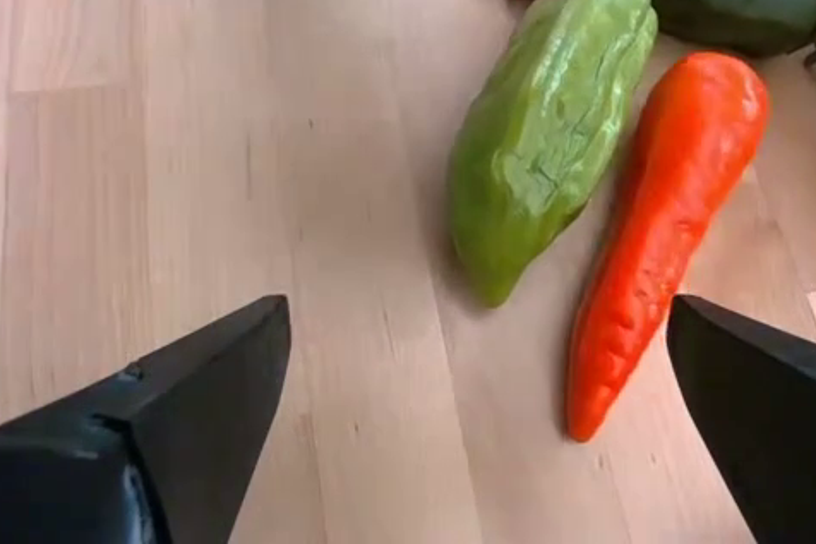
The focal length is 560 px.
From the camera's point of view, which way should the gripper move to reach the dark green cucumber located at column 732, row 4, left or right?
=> right
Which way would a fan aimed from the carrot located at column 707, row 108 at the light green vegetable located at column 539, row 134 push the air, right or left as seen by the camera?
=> left
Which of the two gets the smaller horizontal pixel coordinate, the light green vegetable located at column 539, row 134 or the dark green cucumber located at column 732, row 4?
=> the light green vegetable
